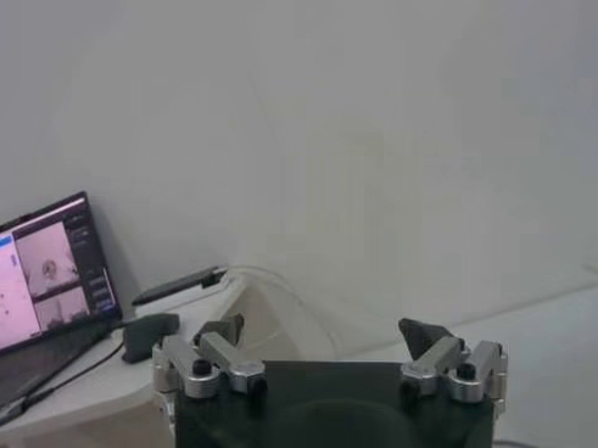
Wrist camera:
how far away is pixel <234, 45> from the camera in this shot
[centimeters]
about 68 centimeters
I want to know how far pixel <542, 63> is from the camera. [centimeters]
about 59 centimeters
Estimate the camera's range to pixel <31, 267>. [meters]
about 0.80 meters
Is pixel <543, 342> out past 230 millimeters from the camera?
yes
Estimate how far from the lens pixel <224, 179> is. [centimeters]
about 73 centimeters
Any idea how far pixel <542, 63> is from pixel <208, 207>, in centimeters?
about 59 centimeters
